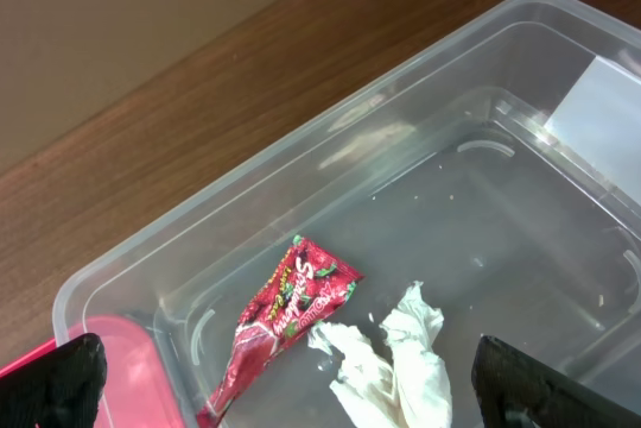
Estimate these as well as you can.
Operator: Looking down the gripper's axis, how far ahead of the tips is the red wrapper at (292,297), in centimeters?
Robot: Roughly 13.4 cm.
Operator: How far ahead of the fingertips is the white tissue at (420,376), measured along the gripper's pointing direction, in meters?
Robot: Roughly 0.079 m.
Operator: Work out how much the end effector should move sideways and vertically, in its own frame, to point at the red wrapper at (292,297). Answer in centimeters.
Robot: Right by 0.2 cm; down by 8.3 cm.
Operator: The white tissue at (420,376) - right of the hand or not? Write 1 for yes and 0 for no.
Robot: 1
